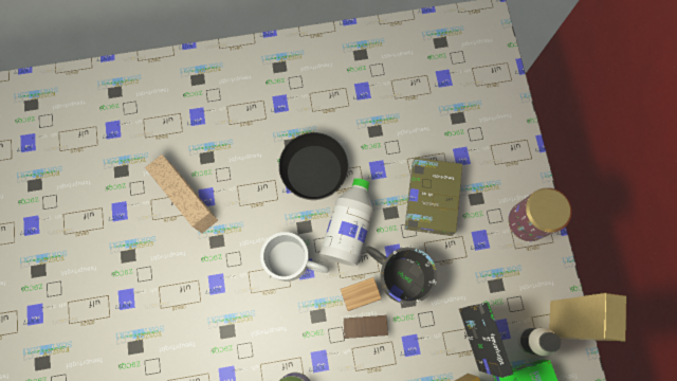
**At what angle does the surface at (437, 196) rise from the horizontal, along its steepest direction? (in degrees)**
0

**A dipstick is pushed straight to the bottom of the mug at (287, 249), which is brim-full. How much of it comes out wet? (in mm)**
63

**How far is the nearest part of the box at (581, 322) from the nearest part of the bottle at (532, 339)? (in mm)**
11

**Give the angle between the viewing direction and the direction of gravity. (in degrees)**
14

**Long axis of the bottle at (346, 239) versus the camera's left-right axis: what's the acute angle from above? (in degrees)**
73

